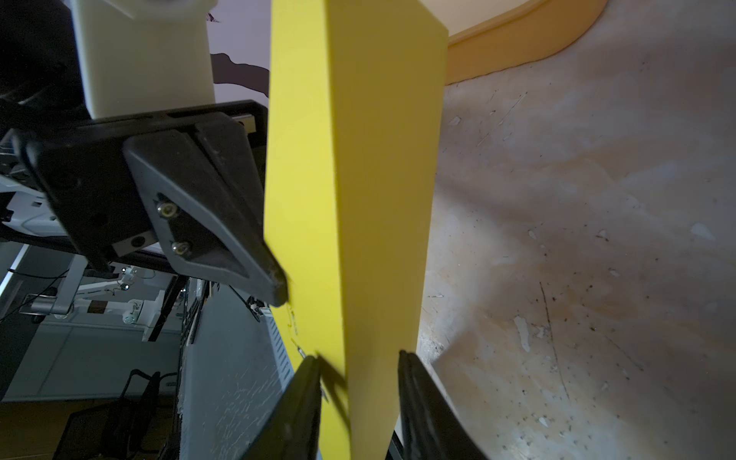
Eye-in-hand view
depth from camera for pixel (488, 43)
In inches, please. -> About 8.9 in.
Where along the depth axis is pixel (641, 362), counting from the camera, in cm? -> About 13.9 cm.
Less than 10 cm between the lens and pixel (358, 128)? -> Yes.
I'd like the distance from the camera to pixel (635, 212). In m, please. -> About 0.159 m.
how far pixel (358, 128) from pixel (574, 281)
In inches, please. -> About 7.4 in.
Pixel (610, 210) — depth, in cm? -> About 16.8 cm.
